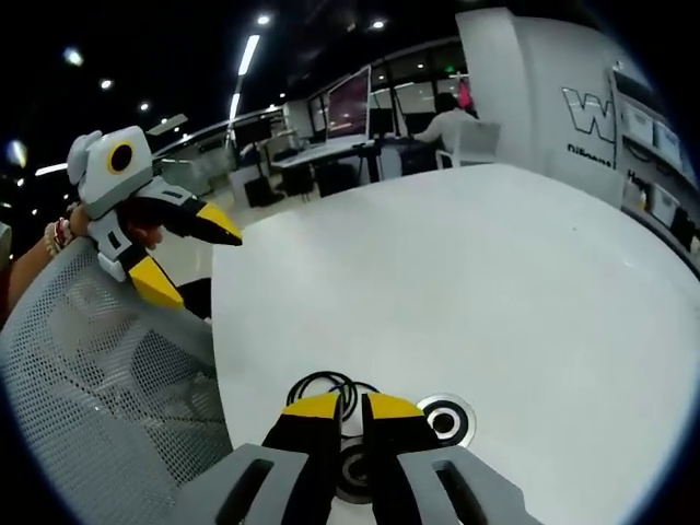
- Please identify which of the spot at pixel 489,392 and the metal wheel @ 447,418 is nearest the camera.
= metal wheel @ 447,418
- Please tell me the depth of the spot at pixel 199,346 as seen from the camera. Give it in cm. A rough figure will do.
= 22
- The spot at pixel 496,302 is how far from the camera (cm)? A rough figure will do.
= 20
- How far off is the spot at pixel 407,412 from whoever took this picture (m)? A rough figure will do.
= 0.08
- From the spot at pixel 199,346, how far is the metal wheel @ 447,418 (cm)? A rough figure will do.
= 26
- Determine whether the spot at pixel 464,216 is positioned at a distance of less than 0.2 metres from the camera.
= no
